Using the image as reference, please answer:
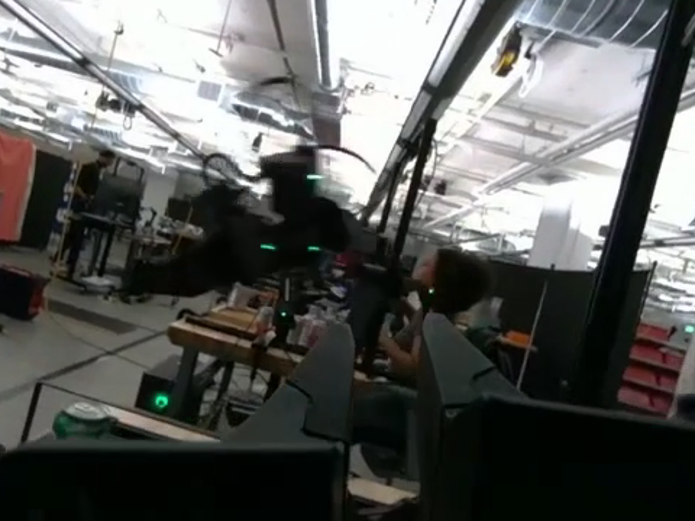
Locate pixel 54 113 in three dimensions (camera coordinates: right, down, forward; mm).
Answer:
(-3246, -1629, 4926)

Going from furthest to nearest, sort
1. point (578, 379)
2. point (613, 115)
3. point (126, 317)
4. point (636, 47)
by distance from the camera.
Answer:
point (126, 317) → point (613, 115) → point (636, 47) → point (578, 379)

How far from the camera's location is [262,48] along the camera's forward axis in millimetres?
4414

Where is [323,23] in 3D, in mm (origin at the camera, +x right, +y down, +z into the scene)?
(-176, -1699, 3365)

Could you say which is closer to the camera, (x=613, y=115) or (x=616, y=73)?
(x=616, y=73)

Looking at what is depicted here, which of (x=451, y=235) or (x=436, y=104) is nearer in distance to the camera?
(x=436, y=104)

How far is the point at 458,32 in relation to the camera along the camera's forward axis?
2.266 meters

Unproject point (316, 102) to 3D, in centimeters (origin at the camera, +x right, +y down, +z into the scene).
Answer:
(-33.1, -164.5, 487.3)

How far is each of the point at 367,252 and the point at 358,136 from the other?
4689 millimetres

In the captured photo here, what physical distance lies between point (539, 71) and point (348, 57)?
59.72 inches

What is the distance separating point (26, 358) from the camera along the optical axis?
3083 mm

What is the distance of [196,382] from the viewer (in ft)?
7.115

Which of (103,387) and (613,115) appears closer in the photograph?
(103,387)

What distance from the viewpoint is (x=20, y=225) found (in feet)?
16.320

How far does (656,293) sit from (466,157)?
229.1 cm

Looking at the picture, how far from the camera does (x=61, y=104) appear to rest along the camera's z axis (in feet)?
16.181

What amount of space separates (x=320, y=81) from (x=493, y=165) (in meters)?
2.114

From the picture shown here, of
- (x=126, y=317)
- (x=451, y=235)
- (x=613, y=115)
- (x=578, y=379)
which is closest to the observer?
(x=578, y=379)

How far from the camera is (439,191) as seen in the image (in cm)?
535.8

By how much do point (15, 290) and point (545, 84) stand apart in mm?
4792

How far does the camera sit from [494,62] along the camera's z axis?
350.9 centimetres

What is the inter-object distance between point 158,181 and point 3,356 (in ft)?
9.169

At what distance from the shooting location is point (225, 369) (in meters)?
2.777
